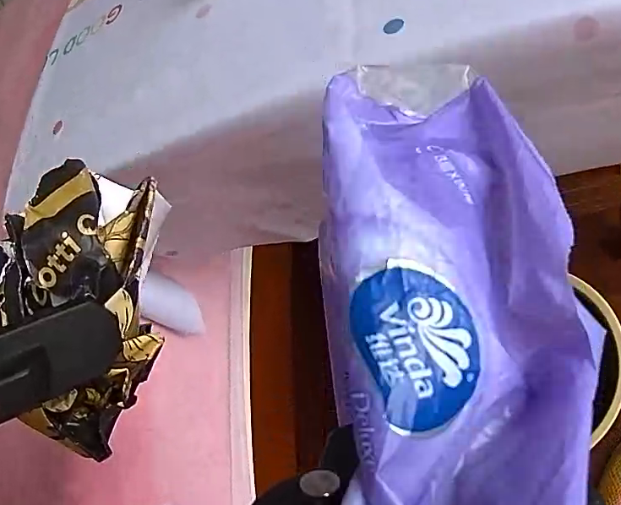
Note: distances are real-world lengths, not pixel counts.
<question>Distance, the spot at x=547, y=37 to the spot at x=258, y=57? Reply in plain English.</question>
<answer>I get 15.0 cm.</answer>
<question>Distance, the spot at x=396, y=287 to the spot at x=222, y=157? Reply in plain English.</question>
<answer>I get 23.9 cm.</answer>
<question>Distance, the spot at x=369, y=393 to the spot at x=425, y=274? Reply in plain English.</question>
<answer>I get 2.0 cm.</answer>
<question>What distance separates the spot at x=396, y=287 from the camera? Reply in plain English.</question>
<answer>It's 7.8 cm away.</answer>
